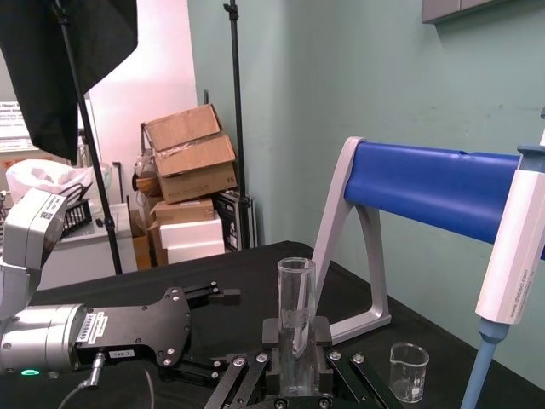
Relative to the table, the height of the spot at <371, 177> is 23.8 cm.
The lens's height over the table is 31.3 cm.
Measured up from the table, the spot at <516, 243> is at 22.6 cm.
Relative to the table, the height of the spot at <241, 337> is 0.0 cm.
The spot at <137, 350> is 11.1 cm above the table.
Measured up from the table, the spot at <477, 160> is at 26.9 cm.
